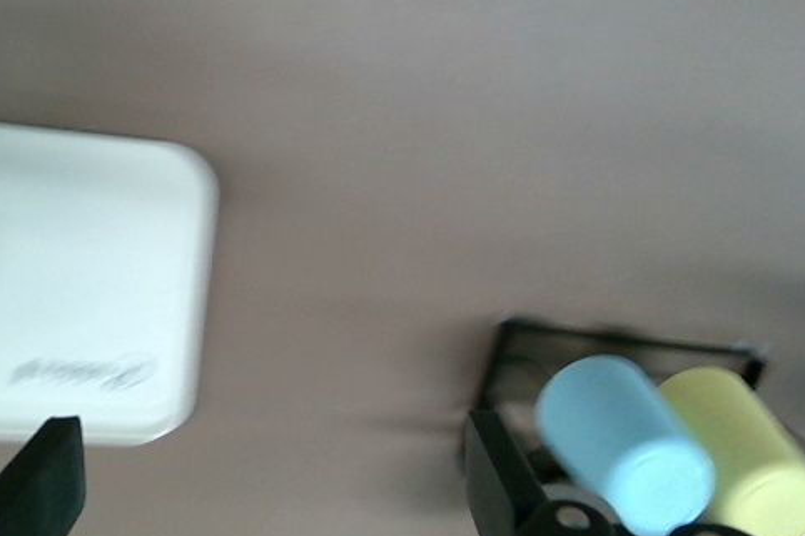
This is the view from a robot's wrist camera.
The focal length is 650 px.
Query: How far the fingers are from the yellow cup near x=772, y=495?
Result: 34.1 centimetres.
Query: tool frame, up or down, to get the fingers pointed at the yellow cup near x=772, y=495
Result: Down.
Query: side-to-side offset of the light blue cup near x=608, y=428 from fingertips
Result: Right 17.0 centimetres.
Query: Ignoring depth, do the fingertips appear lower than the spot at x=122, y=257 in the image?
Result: Yes.
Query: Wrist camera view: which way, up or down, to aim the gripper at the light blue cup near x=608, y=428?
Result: Down.
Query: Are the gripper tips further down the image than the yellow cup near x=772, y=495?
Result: No.
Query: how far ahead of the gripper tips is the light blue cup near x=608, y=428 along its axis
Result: 18.3 centimetres.
